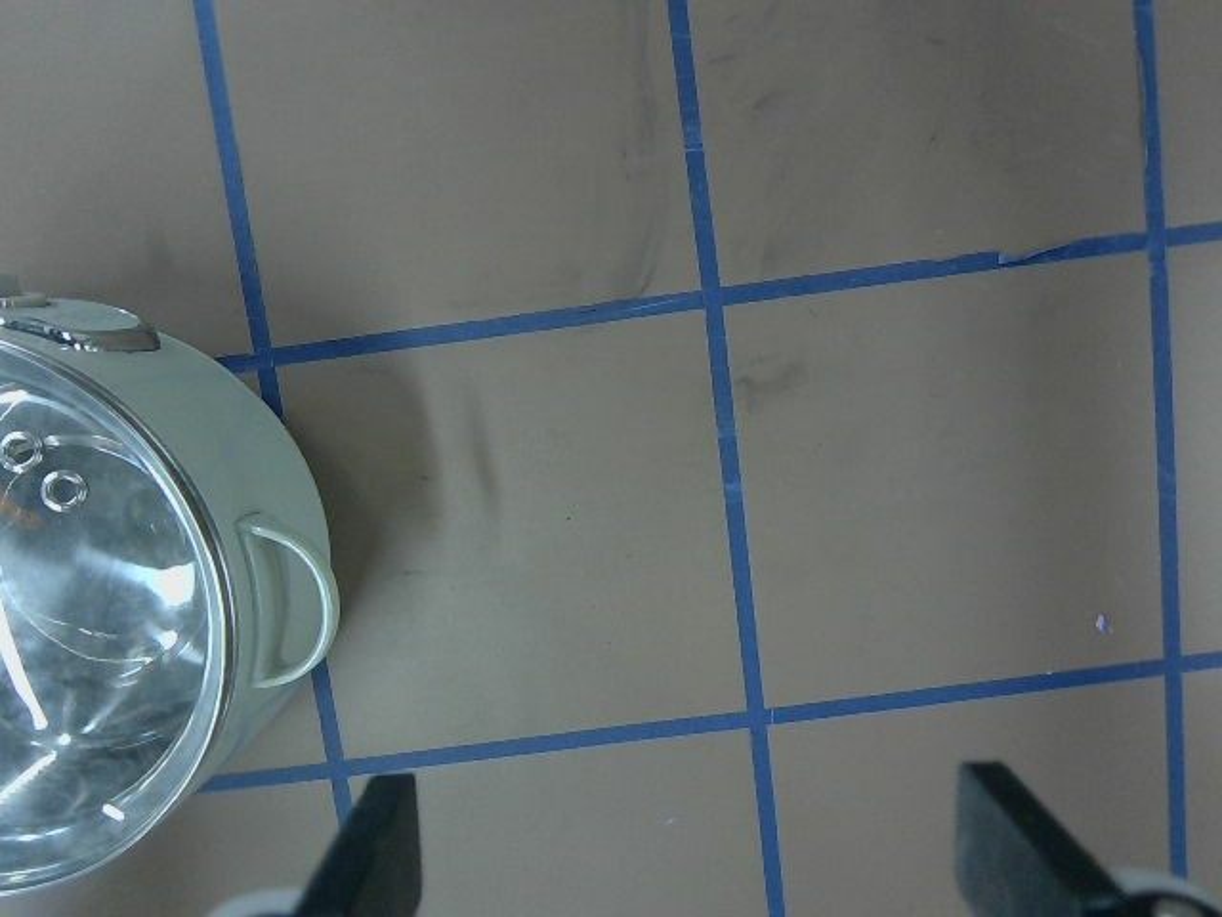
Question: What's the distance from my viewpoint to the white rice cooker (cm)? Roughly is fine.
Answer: 44 centimetres

